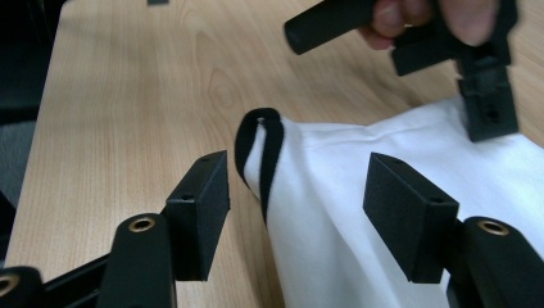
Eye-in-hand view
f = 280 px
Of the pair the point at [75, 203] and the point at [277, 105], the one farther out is the point at [277, 105].
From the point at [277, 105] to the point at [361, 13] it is 7.7 centimeters.
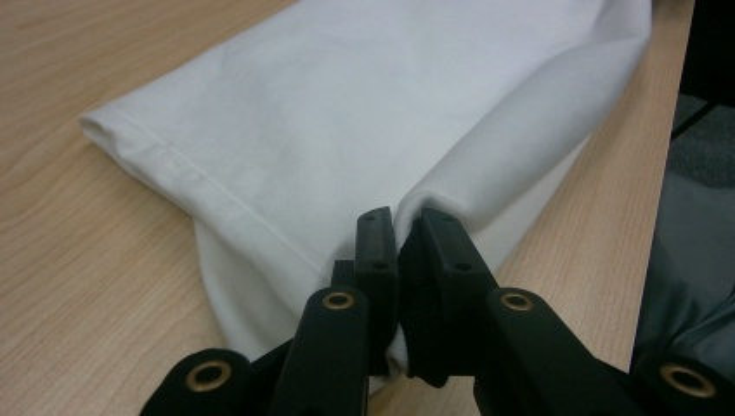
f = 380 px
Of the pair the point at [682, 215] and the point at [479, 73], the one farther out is the point at [682, 215].
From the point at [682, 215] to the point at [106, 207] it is 39.7 centimeters.
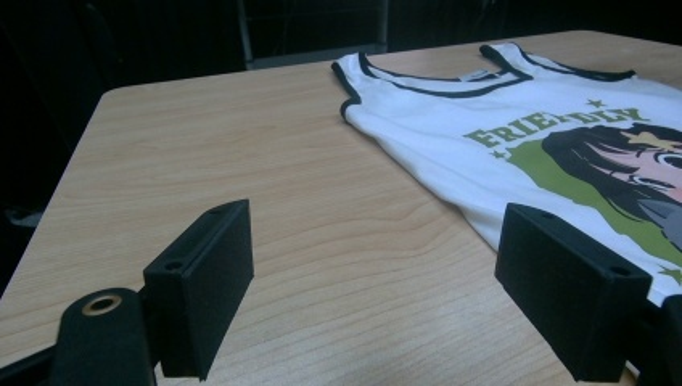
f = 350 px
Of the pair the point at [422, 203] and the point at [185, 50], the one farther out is the point at [185, 50].
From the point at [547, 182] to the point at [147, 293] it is 23.6 centimeters.
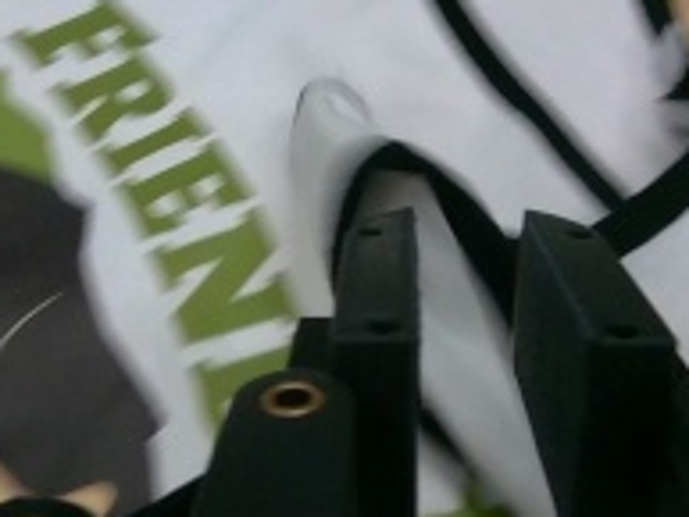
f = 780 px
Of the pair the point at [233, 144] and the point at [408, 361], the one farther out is the point at [233, 144].
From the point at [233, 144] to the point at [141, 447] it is 7.1 centimeters.
